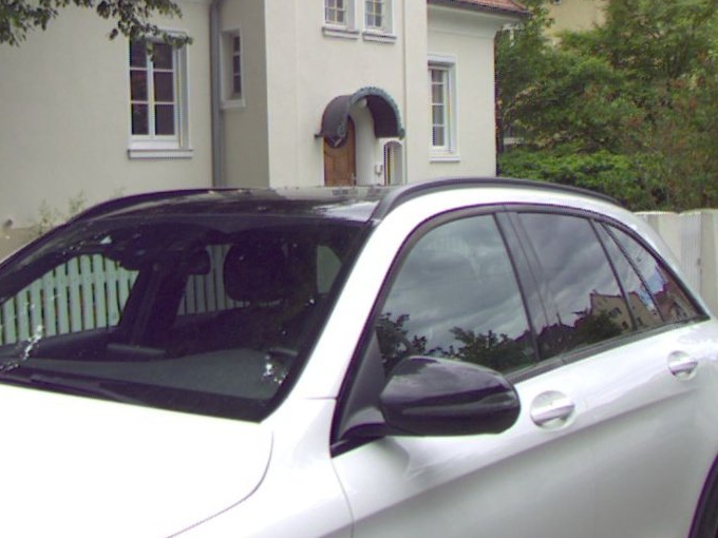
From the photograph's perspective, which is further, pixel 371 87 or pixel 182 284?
pixel 371 87

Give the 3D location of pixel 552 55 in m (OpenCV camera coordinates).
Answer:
(4.19, -4.67, 25.25)

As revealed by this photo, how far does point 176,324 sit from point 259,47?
12.1 metres

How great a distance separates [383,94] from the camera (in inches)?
674

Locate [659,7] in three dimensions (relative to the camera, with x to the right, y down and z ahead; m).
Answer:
(6.12, -5.36, 24.21)

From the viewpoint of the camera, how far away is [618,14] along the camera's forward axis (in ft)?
85.0

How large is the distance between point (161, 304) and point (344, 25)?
13595 mm

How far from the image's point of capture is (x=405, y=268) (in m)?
2.57

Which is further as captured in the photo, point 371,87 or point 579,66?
point 579,66

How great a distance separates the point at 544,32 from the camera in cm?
2462

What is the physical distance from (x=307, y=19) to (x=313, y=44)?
1.30ft

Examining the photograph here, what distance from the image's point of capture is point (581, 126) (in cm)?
2607

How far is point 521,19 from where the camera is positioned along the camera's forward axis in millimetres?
25570

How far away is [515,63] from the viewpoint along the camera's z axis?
2413 cm

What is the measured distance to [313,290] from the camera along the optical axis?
15.1 ft

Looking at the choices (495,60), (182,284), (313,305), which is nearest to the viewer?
(182,284)

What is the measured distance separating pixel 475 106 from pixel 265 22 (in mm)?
7517

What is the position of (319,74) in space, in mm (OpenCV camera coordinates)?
(-620, -2898, 16462)

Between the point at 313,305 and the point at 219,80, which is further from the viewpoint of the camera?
the point at 219,80

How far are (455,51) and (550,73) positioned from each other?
13.7ft

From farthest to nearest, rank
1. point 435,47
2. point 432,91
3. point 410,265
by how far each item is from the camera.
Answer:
point 435,47 → point 432,91 → point 410,265

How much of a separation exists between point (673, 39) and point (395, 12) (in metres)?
10.4

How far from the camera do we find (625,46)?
87.5 feet
